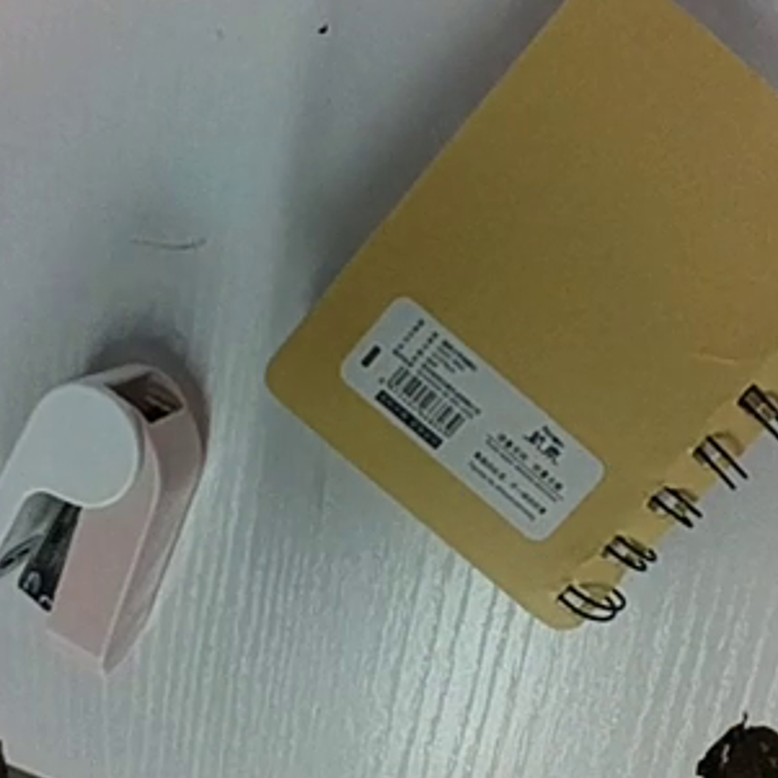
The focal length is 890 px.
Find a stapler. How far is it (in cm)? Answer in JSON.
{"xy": [81, 520], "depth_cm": 17.4}
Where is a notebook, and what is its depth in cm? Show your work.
Location: (637, 254)
Edge pixels: (431, 164), (755, 438)
Size in the image = √((755 − 431)² + (438 − 164)²) = 424 px
Physical size ≈ 7.9 cm
Depth = focal length × physical size / size in the image = 890 × 7.9 / 424 = 16.6 cm
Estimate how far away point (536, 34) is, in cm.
16.8
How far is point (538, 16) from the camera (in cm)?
16.8
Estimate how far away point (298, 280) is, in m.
0.184
